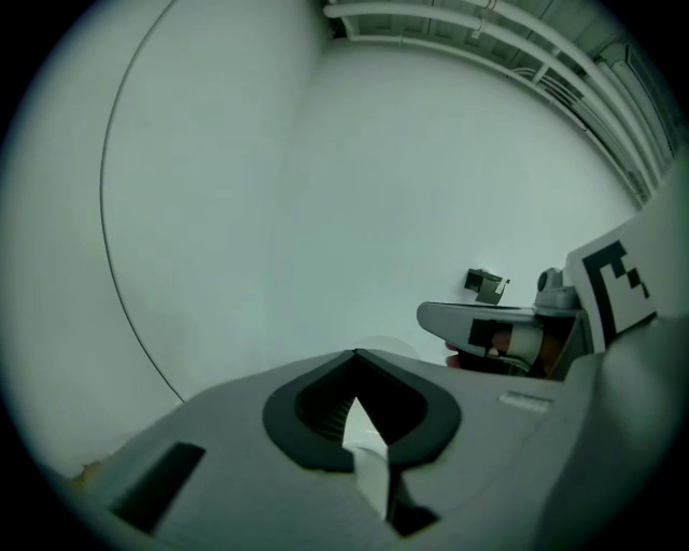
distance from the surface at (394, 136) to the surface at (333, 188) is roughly forty centimetres
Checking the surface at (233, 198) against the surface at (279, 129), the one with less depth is the surface at (233, 198).
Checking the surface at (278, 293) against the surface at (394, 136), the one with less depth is the surface at (394, 136).
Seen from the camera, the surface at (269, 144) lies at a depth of sixty centimetres.
